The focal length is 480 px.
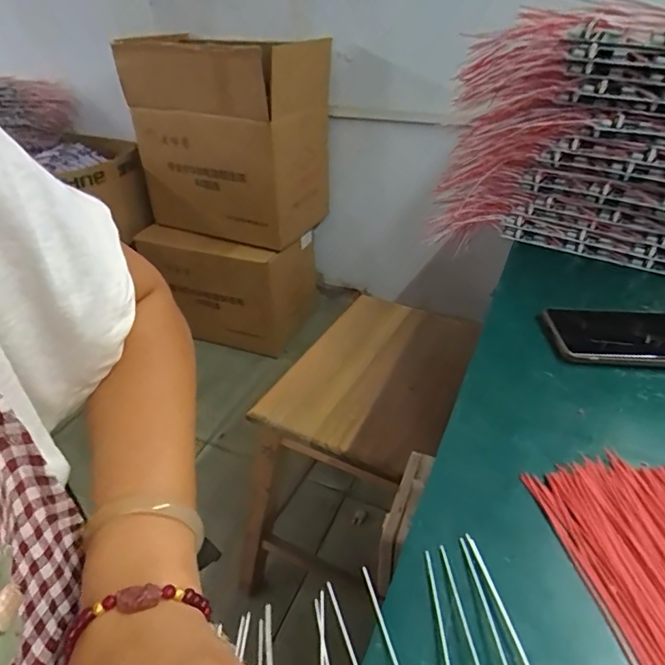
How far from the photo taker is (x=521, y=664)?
0.23 meters

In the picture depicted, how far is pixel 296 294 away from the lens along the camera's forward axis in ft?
4.97

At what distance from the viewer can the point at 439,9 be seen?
2.567 feet

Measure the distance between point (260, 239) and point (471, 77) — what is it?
2.773 ft

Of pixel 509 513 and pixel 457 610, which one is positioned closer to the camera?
pixel 457 610

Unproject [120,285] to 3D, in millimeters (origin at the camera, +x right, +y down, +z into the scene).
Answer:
(-125, -28, 285)

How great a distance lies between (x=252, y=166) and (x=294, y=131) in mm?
175

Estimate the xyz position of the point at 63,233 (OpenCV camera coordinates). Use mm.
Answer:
(-144, -53, 258)

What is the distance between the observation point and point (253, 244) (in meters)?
1.37

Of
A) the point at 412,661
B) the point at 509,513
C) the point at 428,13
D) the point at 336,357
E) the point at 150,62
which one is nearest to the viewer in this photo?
the point at 412,661

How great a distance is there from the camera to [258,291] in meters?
1.42

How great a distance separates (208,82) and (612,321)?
3.578 feet

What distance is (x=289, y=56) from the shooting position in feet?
3.98

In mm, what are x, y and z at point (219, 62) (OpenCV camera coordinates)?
(-279, -664, 1184)

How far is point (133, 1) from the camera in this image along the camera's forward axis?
1.49 m

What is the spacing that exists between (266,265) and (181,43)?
601 millimetres

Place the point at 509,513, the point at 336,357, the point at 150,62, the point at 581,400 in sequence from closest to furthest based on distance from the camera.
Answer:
the point at 509,513 < the point at 581,400 < the point at 336,357 < the point at 150,62

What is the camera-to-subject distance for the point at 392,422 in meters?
0.64

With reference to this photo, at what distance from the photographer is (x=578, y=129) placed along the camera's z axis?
514 mm

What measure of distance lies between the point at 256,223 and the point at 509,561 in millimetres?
1191

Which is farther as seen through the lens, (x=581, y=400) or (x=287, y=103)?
(x=287, y=103)

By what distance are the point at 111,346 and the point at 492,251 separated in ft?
4.14

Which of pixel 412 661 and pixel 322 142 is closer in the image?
pixel 412 661
